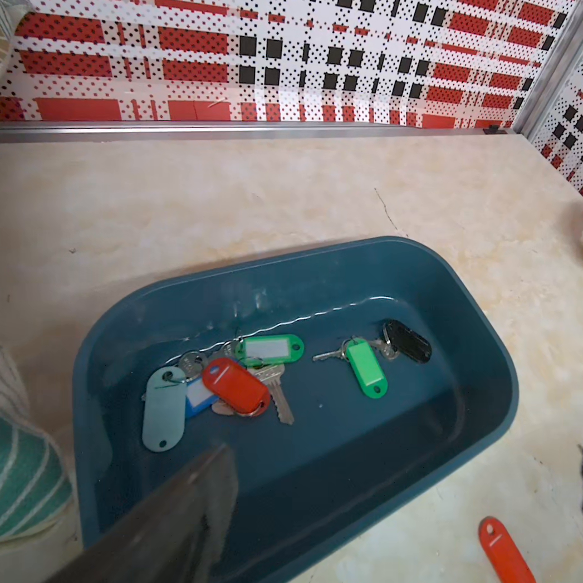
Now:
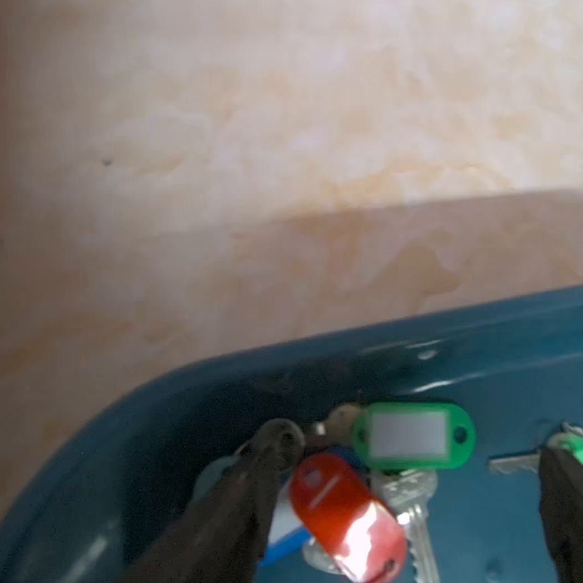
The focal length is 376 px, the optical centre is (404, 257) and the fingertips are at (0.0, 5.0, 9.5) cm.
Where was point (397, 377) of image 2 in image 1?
[257, 321]
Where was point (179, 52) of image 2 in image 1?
[113, 195]
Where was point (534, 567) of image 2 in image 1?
[341, 398]
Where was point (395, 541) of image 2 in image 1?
[263, 393]
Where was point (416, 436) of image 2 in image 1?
[272, 349]
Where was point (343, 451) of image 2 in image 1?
[231, 359]
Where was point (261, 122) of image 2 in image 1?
[167, 224]
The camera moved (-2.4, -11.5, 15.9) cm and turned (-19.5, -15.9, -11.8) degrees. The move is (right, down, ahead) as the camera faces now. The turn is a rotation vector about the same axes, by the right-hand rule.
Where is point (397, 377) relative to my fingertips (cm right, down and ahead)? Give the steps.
In image 1: (257, 321)
Lens distortion: small
Corrected for the turn = (257, 321) rotated by (19.5, 15.9, 11.8) degrees = (371, 172)
Parallax in y = 172 - 377 = -205 px
Pixels from centre = 172 - 257 = -85 px
Depth = (focal length × move down - pixels from centre × move ahead) / parallax = (376 × (-11.5) - (-85) × 15.9) / (-205) = (-4324 - (-1351.5)) / (-205) = -2972.5 / (-205) = 14.5 cm
Right of the camera ≈ -0.3 cm
Down from the camera ≈ 4.3 cm
Offset = (right, down, depth) - fingertips = (-0.3, 4.3, 14.5) - (0.0, 5.0, 9.5) = (-0.3, -0.7, 5.0) cm
Would closing now pinch that exact spot? no
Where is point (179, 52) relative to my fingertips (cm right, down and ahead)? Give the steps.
In image 1: (113, 195)
Lens distortion: small
Corrected for the turn = (113, 195) rotated by (19.5, 15.9, 11.8) degrees = (257, 23)
Parallax in x = 257 - 179 = 78 px
Pixels from centre = 257 - 404 = -147 px
Depth = (focal length × move right - pixels from centre × move ahead) / parallax = (376 × (-2.4) - (-147) × 15.9) / 78 = (-902.4 - (-2337.3)) / 78 = 1434.9 / 78 = 18.4 cm
Right of the camera ≈ -11.1 cm
Down from the camera ≈ -9.4 cm
Offset = (right, down, depth) - fingertips = (-11.1, -9.4, 18.4) - (0.0, 5.0, 9.5) = (-11.1, -14.4, 8.9) cm
Would closing now pinch that exact spot? no
